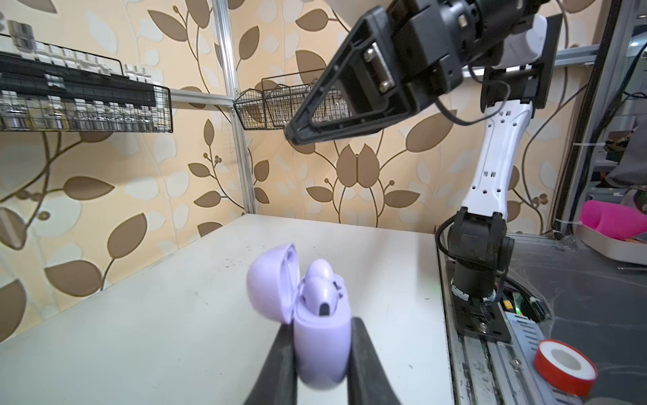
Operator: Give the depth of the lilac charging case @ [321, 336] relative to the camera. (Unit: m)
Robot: ~0.07 meters.
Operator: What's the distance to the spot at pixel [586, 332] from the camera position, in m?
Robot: ~0.33 meters.
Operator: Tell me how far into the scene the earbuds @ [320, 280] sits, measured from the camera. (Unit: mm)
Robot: ~88 millimeters.
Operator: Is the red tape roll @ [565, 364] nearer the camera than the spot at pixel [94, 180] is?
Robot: Yes.
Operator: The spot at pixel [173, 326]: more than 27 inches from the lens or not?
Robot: No.
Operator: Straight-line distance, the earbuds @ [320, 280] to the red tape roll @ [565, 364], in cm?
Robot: ~37 centimeters.
